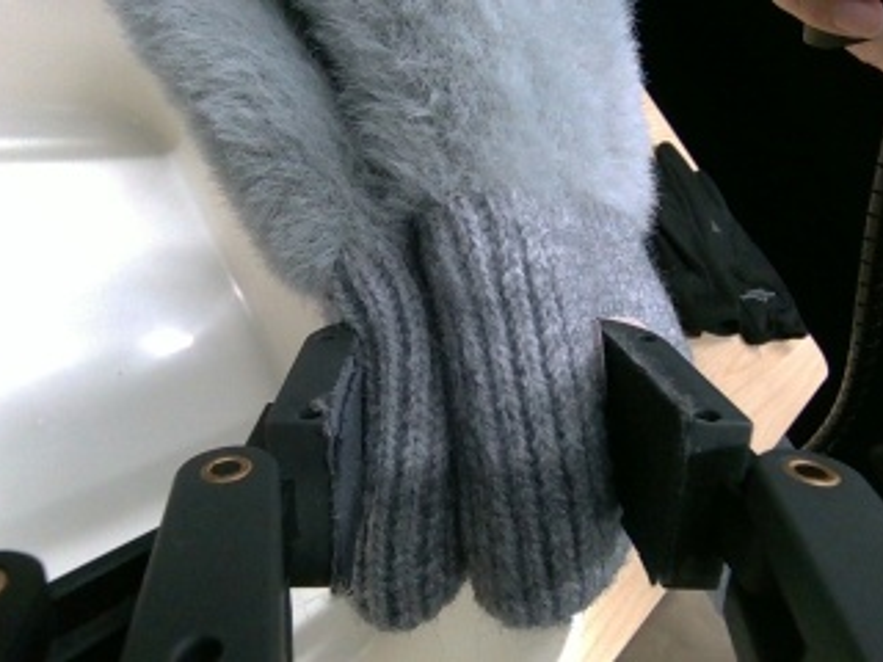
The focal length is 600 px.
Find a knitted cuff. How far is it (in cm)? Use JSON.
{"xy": [409, 566], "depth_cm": 8.8}
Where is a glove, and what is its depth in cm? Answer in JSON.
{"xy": [727, 285], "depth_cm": 50.7}
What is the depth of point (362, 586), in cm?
8.8
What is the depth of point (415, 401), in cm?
8.9
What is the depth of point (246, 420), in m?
0.24
